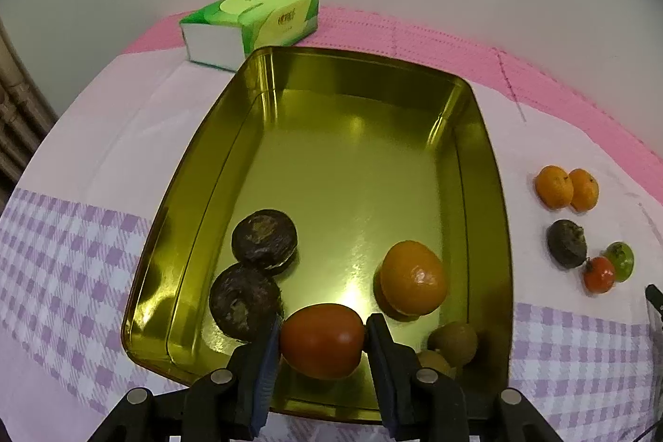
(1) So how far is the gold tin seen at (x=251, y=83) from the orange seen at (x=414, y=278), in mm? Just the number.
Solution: 187
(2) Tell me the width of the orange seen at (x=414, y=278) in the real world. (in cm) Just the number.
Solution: 3.9
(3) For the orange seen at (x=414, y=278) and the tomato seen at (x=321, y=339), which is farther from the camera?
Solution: orange
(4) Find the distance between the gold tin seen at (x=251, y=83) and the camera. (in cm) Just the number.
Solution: 19.8
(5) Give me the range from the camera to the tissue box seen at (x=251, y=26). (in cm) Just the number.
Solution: 20.0
